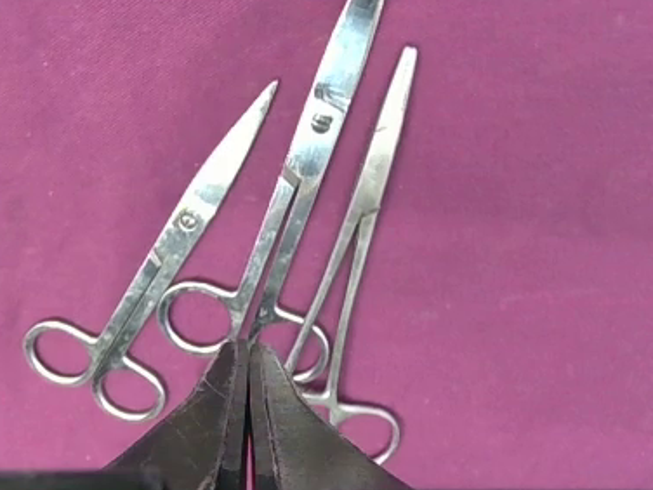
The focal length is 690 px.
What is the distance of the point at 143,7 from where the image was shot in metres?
0.165

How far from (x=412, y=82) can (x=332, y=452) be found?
0.108m

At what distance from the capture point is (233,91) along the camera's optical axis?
174 mm

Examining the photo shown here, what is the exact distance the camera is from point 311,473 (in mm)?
78

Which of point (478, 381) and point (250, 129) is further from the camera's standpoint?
point (478, 381)

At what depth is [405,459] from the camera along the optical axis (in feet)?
0.769

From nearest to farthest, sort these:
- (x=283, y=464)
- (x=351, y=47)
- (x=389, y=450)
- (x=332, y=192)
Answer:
(x=283, y=464) < (x=351, y=47) < (x=332, y=192) < (x=389, y=450)

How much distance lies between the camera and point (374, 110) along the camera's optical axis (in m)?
0.174

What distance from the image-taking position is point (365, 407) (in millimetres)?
222

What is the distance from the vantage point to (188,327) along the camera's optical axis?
8.49 inches

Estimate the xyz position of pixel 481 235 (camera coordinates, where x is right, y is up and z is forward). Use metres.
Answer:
(0.041, 0.002, 0.188)

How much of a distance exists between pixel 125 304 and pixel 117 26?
0.087 meters

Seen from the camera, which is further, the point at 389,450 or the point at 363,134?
the point at 389,450

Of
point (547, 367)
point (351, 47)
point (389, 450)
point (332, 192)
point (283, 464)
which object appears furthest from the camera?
point (389, 450)

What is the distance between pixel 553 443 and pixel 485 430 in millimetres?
22

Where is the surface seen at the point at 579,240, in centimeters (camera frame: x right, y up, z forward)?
(6.5, 0.1, 18.6)

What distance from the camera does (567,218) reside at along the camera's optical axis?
0.600 ft

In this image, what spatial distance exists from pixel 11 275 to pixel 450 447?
156 millimetres

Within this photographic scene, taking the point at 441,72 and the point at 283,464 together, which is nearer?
the point at 283,464

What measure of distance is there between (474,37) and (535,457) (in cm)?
13.8

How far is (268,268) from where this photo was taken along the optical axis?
20.0cm

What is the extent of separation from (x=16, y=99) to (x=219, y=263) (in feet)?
0.239

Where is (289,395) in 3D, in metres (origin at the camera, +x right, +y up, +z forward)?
(-0.006, -0.024, 0.109)
